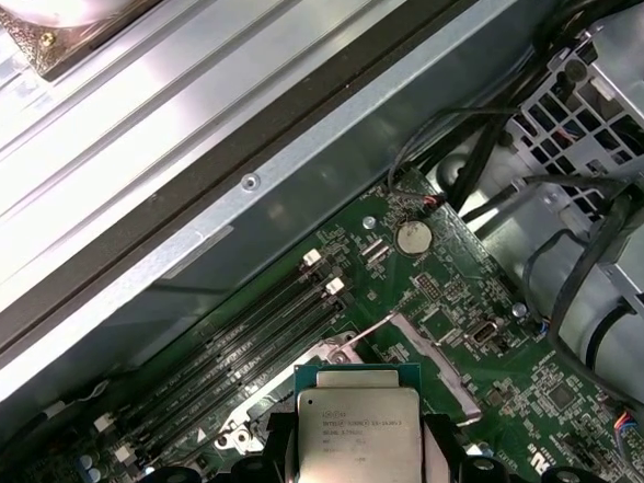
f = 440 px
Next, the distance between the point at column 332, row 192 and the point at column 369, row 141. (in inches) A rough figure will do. 2
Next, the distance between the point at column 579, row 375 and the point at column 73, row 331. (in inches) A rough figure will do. 10
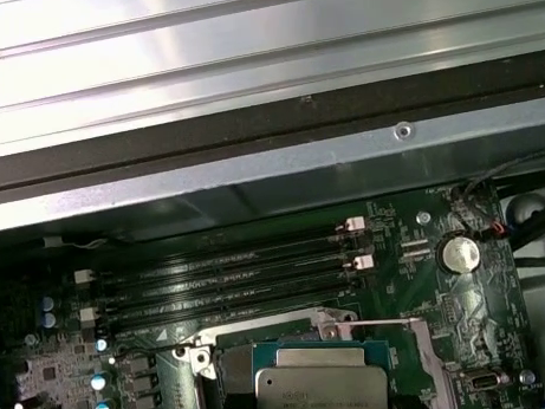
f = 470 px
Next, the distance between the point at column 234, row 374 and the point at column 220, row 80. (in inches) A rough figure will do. 7
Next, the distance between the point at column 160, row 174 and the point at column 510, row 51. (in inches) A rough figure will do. 11
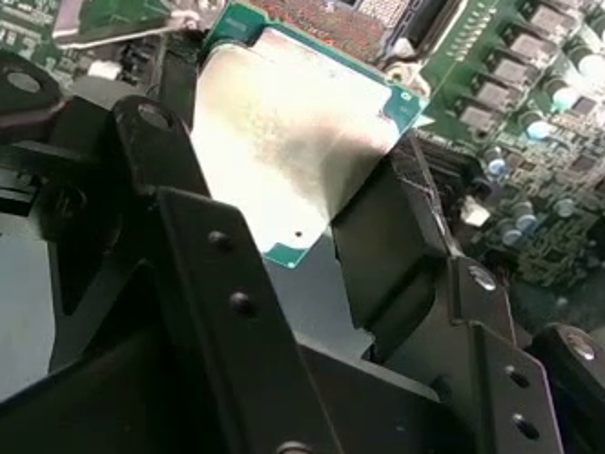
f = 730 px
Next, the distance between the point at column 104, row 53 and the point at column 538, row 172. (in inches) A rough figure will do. 7
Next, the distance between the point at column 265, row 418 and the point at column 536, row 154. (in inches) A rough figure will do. 9
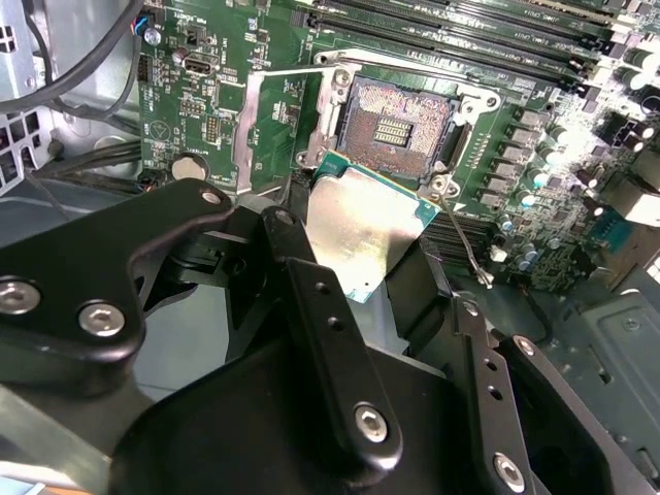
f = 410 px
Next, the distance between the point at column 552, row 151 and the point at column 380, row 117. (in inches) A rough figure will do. 4
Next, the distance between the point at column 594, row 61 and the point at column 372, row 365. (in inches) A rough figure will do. 8
